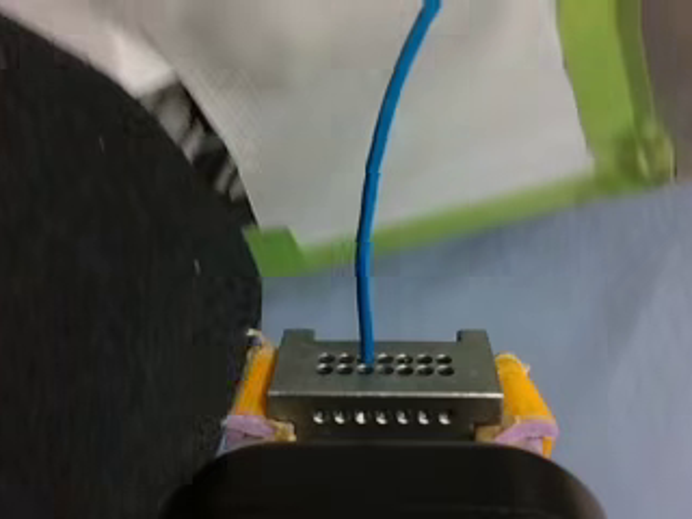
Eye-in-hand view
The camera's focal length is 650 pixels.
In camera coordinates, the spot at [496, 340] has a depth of 0.614 meters.
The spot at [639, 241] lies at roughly 0.564 meters from the camera.
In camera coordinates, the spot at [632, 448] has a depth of 0.621 meters.
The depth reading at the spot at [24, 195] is 0.390 meters.
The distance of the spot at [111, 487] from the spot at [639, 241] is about 0.458 meters.
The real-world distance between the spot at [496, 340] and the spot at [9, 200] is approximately 0.421 meters.
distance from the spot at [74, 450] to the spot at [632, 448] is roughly 0.504 meters
